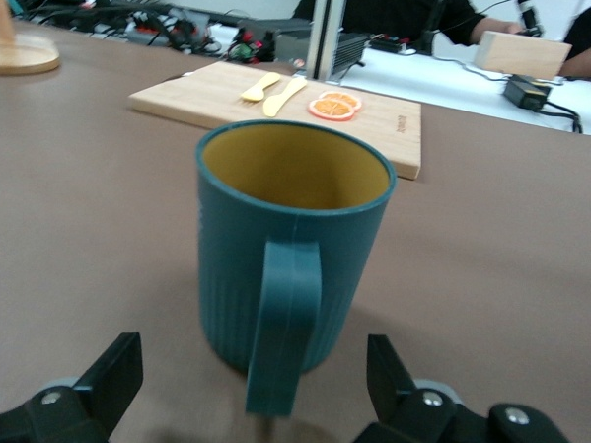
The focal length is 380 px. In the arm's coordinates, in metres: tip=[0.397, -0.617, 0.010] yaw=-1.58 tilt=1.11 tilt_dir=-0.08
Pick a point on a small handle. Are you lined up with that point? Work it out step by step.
Small handle: at (291, 276)
Going straight down, the gripper lands at: (254, 356)
Gap right in the picture ≈ 0.007 m
Gap up in the picture ≈ -0.017 m (as if seen from straight overhead; perspective puts the point's pixel above the landing spot)
Picture right, in the arm's axes = (cos(yaw), sin(yaw)) = (cos(-1.58), sin(-1.58)) = (-0.009, -1.000)
Picture up, in the arm's axes = (-sin(yaw), cos(yaw)) = (1.000, -0.009)
Move = gap right · picture right + gap up · picture up = 0.007 · (-0.009, -1.000) + (-0.017) · (1.000, -0.009) = (-0.017, -0.007) m
Goal = tip + move = (0.397, -0.617) + (-0.017, -0.007) = (0.380, -0.624) m
Length of the move = √((-0.017)² + (-0.007)²) = 0.018 m
Lined up (within 0.02 m)? 0.018 < 0.02, so yes
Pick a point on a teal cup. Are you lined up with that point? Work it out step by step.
Teal cup: at (293, 194)
Going straight down, the gripper lands at: (254, 356)
Gap right in the picture ≈ 0.014 m
Gap up in the picture ≈ 0.072 m
Picture right, in the arm's axes = (cos(yaw), sin(yaw)) = (cos(-1.58), sin(-1.58)) = (-0.009, -1.000)
Picture up, in the arm's axes = (-sin(yaw), cos(yaw)) = (1.000, -0.009)
Move = gap right · picture right + gap up · picture up = 0.014 · (-0.009, -1.000) + 0.072 · (1.000, -0.009) = (0.072, -0.015) m
Goal = tip + move = (0.397, -0.617) + (0.072, -0.015) = (0.469, -0.632) m
Length of the move = √(0.072² + (-0.015)²) = 0.074 m
Lined up (within 0.02 m)? 0.074 ≥ 0.02, so no
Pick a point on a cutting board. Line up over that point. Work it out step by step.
Cutting board: at (203, 99)
Going straight down, the gripper lands at: (254, 356)
Gap right in the picture ≈ -0.075 m
Gap up in the picture ≈ 0.352 m
Picture right, in the arm's axes = (cos(yaw), sin(yaw)) = (cos(-1.58), sin(-1.58)) = (-0.009, -1.000)
Picture up, in the arm's axes = (-sin(yaw), cos(yaw)) = (1.000, -0.009)
Move = gap right · picture right + gap up · picture up = -0.075 · (-0.009, -1.000) + 0.352 · (1.000, -0.009) = (0.353, 0.072) m
Goal = tip + move = (0.397, -0.617) + (0.353, 0.072) = (0.750, -0.545) m
Length of the move = √(0.353² + 0.072²) = 0.360 m
Lined up to begin with (within 0.02 m)? 0.360 ≥ 0.02, so no
